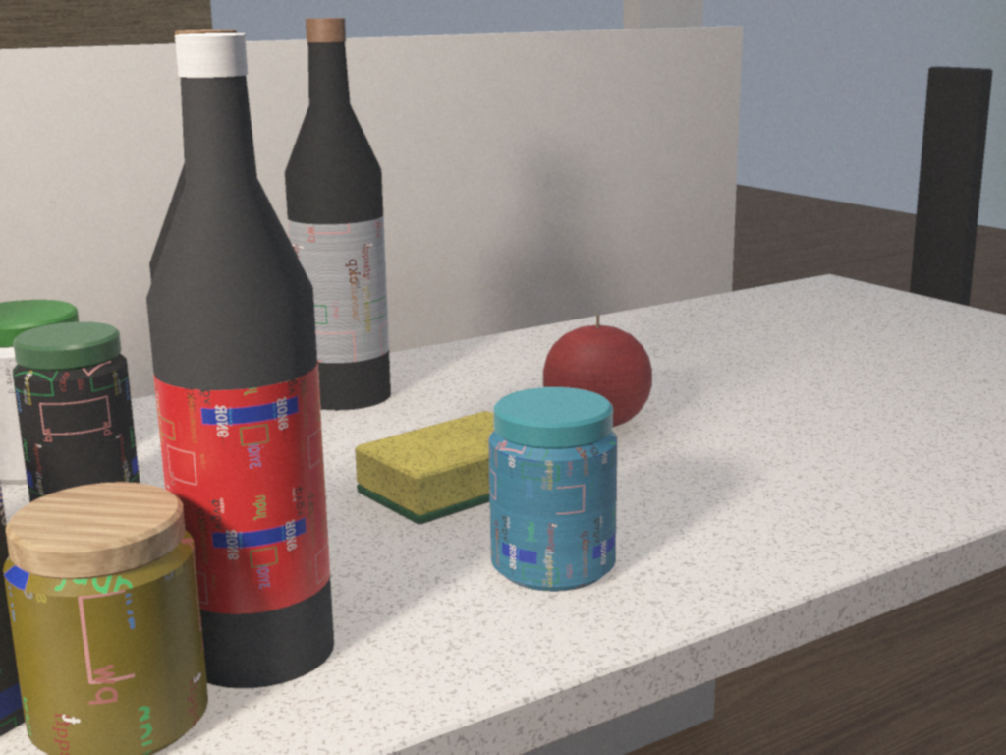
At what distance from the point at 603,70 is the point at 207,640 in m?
0.988

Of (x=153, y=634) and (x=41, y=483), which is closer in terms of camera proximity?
(x=153, y=634)

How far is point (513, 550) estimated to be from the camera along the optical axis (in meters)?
0.682

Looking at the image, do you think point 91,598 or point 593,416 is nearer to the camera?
point 91,598

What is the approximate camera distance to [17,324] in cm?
81.9

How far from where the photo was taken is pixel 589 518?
2.207 ft

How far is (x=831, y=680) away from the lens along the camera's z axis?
188.9 centimetres

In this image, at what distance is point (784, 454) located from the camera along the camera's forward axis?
885 mm

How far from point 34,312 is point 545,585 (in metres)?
0.417

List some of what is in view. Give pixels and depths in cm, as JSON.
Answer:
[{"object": "bottle", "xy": [340, 229], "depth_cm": 95.0}, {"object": "jar", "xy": [74, 407], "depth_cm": 73.4}]

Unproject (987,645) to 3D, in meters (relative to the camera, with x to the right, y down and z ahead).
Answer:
(0.776, 0.429, 1.985)

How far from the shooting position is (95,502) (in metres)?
0.548

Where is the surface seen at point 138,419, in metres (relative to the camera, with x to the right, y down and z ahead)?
(-0.288, 0.033, 0.978)

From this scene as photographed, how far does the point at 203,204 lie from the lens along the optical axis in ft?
1.788

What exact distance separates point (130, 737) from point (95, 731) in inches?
0.57

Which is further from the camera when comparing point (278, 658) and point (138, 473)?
point (138, 473)

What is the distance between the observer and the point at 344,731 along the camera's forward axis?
55.8 centimetres

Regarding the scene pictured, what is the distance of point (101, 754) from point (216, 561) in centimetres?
9.7
